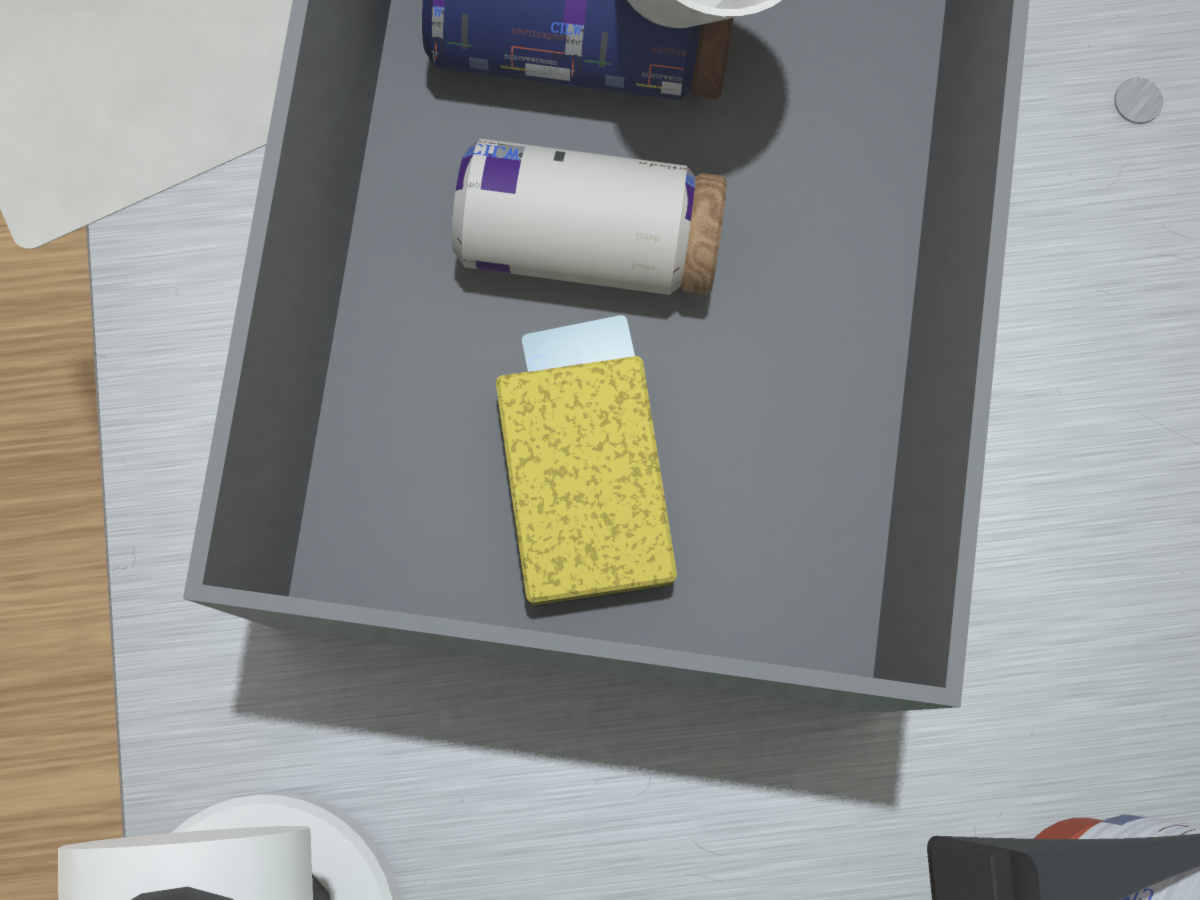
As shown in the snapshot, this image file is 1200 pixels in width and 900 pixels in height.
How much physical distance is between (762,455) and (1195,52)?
1.034 feet

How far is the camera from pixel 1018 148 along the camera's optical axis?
82.5 centimetres

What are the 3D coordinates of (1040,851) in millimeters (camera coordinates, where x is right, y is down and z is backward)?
(97, 89, -353)

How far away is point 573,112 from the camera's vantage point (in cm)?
82.4

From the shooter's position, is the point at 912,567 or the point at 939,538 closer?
the point at 939,538

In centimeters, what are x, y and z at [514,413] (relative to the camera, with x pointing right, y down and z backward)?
(-4.1, -1.8, -76.7)

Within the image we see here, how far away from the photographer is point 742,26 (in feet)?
2.730

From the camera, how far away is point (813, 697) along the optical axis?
70.9 centimetres

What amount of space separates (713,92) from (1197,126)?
0.257m

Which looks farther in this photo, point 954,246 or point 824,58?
point 824,58

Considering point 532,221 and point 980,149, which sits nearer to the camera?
point 980,149

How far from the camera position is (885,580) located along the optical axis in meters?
0.777

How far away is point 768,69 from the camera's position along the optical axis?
2.717 ft

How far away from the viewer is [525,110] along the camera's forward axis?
0.824 m

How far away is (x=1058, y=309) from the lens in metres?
0.811

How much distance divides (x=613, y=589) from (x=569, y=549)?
2.8 centimetres

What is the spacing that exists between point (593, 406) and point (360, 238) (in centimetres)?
15.3

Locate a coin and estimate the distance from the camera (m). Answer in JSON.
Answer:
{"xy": [1138, 100], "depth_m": 0.828}
